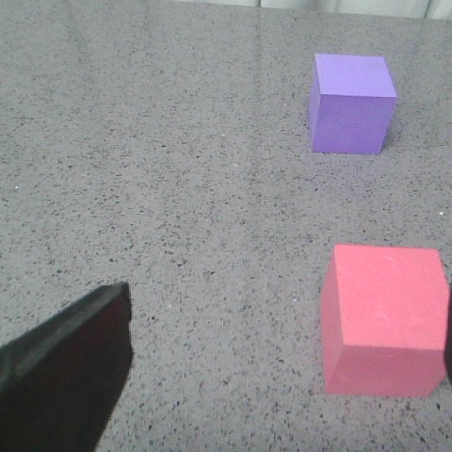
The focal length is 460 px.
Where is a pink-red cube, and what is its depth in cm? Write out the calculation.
Location: (384, 296)
Edges: (380, 394), (387, 247)
Size in the image = √((387 - 380)² + (394 - 247)²) = 147 px
Actual size ≈ 8.2 cm
Distance from the camera = focal length × actual size / size in the image = 460 × 8.2 / 147 = 25.7 cm
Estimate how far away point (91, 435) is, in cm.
8.4
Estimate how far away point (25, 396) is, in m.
0.07
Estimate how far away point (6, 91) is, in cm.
42.7
